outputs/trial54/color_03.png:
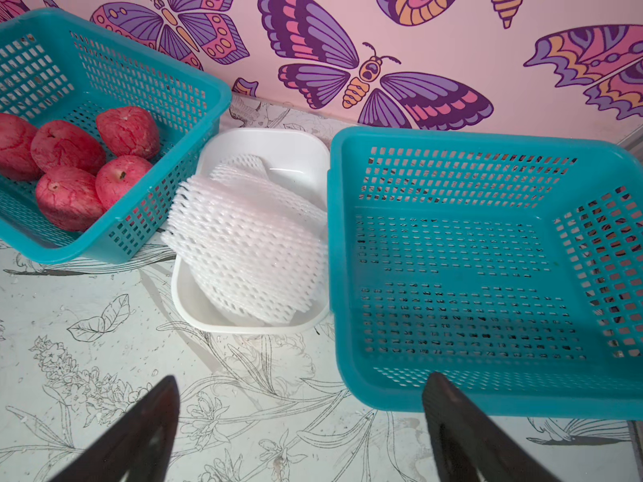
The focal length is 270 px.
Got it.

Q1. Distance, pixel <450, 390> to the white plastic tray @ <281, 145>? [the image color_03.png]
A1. 339 mm or so.

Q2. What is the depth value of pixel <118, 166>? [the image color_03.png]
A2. Maybe 293 mm.

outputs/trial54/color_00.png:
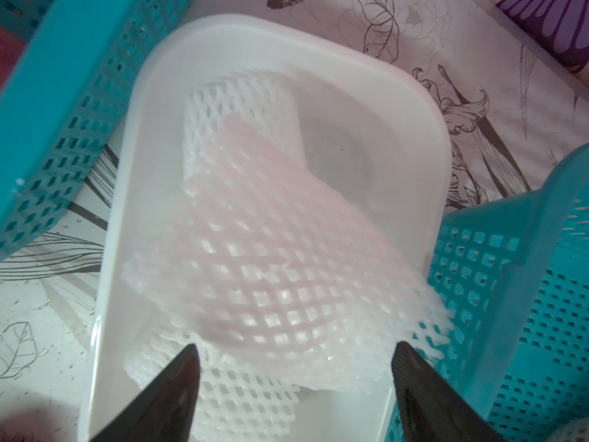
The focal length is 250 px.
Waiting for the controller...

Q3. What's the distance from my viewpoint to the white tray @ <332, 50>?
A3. The depth is 119 mm.

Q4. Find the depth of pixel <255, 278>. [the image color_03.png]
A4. It's 250 mm away.

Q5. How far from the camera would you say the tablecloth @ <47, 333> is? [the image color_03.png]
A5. Somewhere near 276 mm.

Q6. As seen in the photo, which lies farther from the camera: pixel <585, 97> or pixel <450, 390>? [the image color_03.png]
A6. Pixel <585, 97> is further.

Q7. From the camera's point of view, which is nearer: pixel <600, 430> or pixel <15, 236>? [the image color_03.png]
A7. Pixel <15, 236> is in front.

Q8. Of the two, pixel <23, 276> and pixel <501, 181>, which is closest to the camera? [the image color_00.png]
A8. Should be pixel <23, 276>.

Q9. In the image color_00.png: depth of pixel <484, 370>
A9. Depth: 106 mm.

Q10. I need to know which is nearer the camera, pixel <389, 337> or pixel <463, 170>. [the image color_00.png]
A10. Pixel <389, 337> is closest.

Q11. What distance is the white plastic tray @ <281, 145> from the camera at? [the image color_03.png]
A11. It's roughly 367 mm from the lens.

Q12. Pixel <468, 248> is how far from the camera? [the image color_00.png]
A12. Depth: 152 mm.

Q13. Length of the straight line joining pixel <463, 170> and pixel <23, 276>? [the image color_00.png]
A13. I'd say 336 mm.

